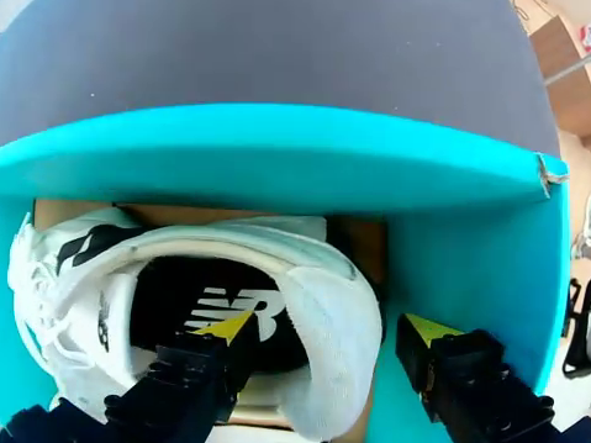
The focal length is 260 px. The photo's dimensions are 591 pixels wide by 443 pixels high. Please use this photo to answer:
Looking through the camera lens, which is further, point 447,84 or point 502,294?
point 447,84

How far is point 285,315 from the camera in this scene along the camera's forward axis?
0.413 feet

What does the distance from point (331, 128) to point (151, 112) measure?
34mm

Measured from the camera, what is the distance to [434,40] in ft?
0.596

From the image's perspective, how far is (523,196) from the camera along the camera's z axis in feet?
0.154

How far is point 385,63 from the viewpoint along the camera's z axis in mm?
182

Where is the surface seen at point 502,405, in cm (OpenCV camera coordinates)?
(4.5, 4.4, 3.4)

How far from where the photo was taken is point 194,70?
0.603 feet

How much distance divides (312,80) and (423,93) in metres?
0.094

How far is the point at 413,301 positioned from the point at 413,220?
0.143 ft

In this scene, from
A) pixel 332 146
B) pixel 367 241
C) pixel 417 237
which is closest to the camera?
pixel 332 146

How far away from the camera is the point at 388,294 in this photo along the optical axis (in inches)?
6.46

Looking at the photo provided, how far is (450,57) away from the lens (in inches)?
7.13

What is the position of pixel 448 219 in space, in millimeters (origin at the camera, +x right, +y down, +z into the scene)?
(61, -1, 92)

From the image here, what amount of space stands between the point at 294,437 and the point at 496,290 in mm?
187

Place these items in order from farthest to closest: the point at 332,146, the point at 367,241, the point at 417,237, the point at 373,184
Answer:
the point at 367,241, the point at 417,237, the point at 373,184, the point at 332,146

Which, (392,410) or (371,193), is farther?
(392,410)

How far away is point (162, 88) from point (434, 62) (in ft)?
0.802

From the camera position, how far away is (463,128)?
179mm

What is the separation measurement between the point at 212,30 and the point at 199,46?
0.069 ft

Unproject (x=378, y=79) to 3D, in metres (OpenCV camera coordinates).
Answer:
(0.064, -0.115, 0.181)

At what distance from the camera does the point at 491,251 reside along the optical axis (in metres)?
0.064

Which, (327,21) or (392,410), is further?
(327,21)
